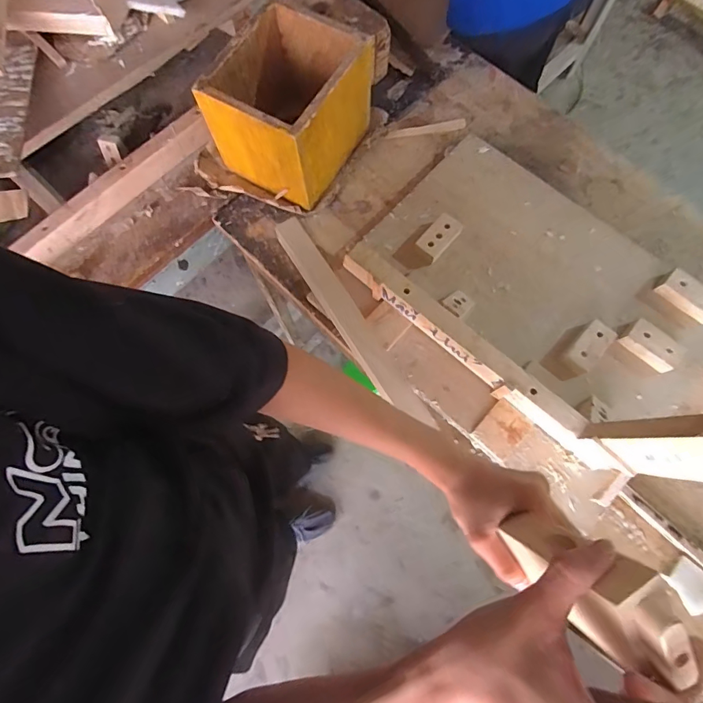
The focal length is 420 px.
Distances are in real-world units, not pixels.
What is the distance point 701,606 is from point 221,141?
969 millimetres

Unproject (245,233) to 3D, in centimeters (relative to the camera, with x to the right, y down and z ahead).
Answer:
(-18.5, -20.6, 73.0)

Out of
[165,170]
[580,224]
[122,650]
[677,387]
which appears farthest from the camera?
[165,170]

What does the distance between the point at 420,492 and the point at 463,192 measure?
3.175 feet

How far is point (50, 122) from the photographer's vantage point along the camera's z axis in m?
0.646

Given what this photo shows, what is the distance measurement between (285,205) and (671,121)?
225.5 cm

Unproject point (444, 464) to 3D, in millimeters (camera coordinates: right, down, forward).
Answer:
(84, 102, 378)

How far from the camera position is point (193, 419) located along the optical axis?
14.47 inches

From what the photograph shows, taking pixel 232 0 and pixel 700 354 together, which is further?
pixel 232 0

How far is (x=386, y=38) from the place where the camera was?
0.763m

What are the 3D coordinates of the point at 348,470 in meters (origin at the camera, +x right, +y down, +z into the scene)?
(-0.009, 0.392, 1.369)

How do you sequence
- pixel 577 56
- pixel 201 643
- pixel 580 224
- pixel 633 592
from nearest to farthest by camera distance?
pixel 633 592 < pixel 201 643 < pixel 580 224 < pixel 577 56

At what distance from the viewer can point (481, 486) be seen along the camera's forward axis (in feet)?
1.180

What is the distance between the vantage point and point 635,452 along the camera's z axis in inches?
17.53

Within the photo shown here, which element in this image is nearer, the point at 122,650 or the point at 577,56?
the point at 122,650

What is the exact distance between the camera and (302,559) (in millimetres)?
1316

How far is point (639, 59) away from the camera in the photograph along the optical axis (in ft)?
6.925

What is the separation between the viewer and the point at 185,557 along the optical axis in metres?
0.314

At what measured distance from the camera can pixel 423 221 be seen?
2.266 feet

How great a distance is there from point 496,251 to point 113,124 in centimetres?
78.4

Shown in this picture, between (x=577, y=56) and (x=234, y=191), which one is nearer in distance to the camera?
(x=234, y=191)

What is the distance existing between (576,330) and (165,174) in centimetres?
76.1

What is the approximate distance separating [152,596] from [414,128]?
82.2 cm
